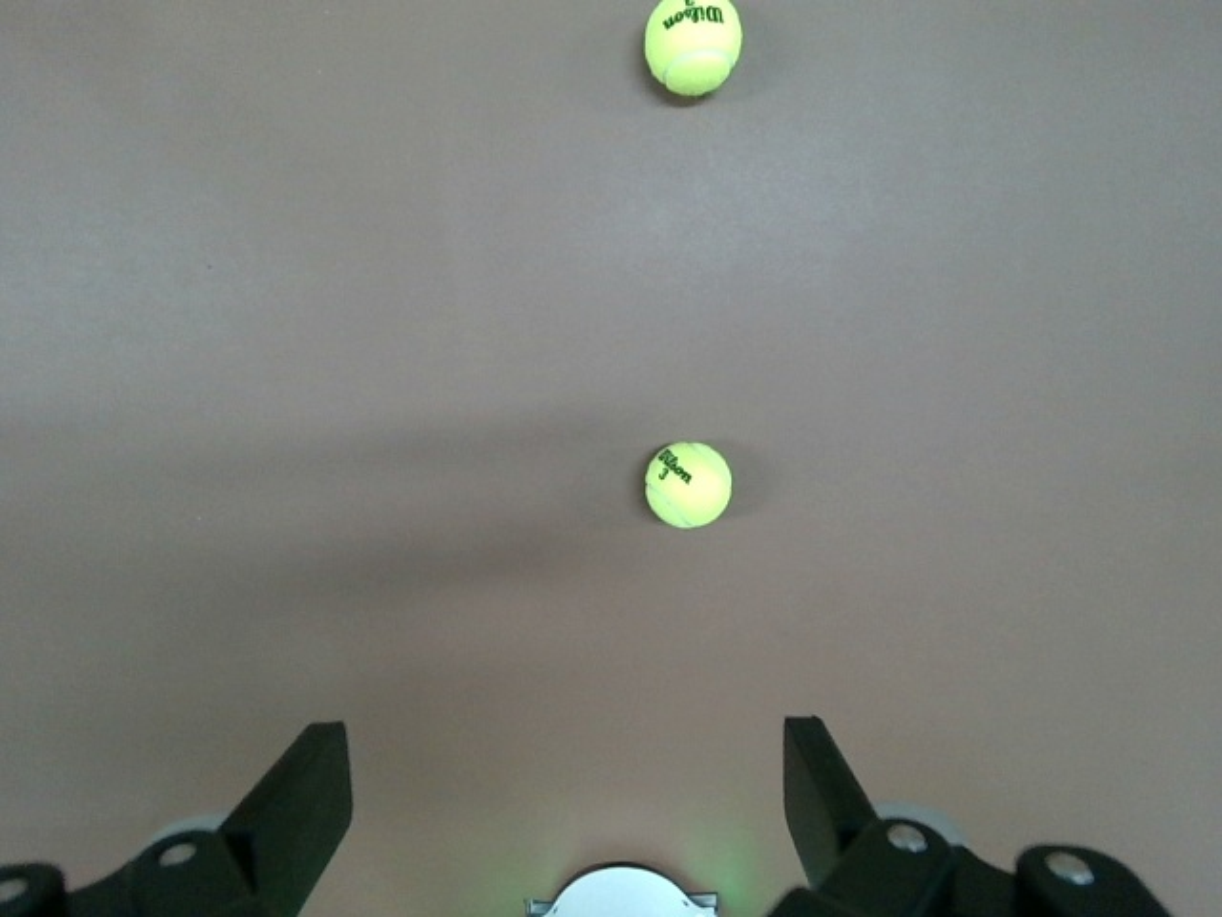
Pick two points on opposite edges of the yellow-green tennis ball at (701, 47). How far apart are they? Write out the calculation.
Physical span ≈ 6.5 cm
Edges: (646, 47), (739, 47)
Span in pixels = 739 - 646 = 93 px
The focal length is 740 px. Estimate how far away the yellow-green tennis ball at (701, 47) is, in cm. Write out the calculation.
Distance from the camera = focal length * physical span / span in pixels = 740 * 6.5 / 93 = 51.7 cm
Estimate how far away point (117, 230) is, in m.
0.583
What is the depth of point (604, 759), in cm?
68.4
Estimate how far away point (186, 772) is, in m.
0.690
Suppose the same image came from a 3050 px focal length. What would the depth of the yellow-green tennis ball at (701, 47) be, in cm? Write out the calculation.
Distance from the camera = focal length * physical span / span in pixels = 3050 * 6.5 / 93 = 213.2 cm
